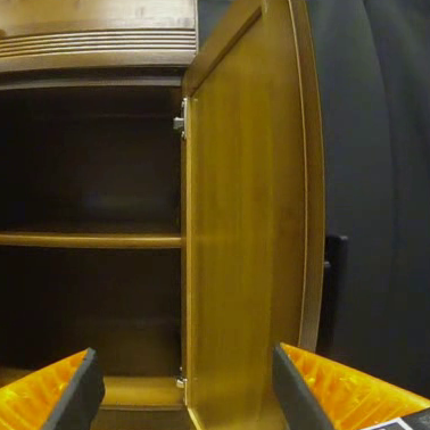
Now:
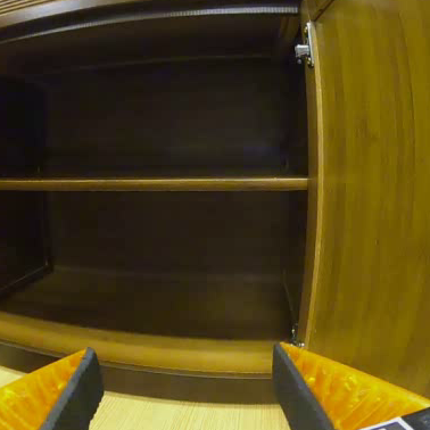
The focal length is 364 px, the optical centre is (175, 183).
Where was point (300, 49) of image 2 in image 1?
[178, 122]
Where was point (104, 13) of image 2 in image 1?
[12, 77]
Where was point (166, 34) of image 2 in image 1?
[65, 97]
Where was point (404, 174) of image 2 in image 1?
[236, 242]
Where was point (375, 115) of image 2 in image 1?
[222, 189]
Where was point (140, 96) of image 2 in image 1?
[44, 147]
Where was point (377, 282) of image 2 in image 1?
[226, 328]
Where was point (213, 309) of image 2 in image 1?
[112, 350]
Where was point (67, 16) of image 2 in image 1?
out of view
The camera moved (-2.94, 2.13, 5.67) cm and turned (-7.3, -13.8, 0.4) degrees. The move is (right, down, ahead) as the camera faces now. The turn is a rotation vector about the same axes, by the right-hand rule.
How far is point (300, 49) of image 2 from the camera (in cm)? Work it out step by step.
Match in image 1: (178, 122)
Lens distortion: too large to triangulate
Depth by eye ≈ 36.3 cm
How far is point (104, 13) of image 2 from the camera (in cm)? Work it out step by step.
Match in image 1: (12, 77)
Lens distortion: too large to triangulate
Depth by eye ≈ 41.5 cm
